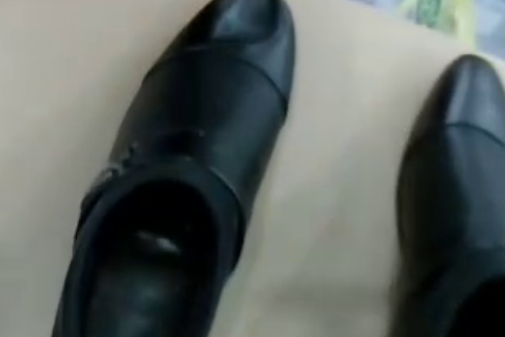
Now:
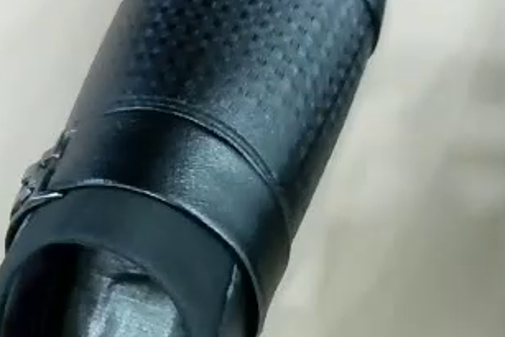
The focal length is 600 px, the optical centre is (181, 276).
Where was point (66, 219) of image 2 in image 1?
[133, 169]
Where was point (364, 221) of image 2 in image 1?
[282, 247]
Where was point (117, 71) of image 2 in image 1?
[156, 116]
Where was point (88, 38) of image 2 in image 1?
[119, 116]
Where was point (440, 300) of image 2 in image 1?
[331, 304]
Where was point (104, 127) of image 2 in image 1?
[151, 137]
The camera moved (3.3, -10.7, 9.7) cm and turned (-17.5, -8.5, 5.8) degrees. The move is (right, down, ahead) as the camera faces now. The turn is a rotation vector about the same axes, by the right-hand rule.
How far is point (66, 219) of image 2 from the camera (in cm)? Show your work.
Match in image 1: (133, 169)
Lens distortion: small
Corrected for the turn = (133, 169) rotated by (17.5, 8.5, -5.8) degrees = (201, -36)
Disparity in y = -36 - 219 = -255 px
Pixels from centre = -36 - 276 = -312 px
Depth = (focal length × move down - pixels from centre × move ahead) / disparity = (600 × (-10.7) - (-312) × 9.7) / (-255) = (-6420 - (-3026.4)) / (-255) = -3393.6 / (-255) = 13.3 cm
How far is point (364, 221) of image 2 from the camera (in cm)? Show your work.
Match in image 1: (282, 247)
Lens distortion: too large to triangulate
Depth by eye ≈ 21.8 cm
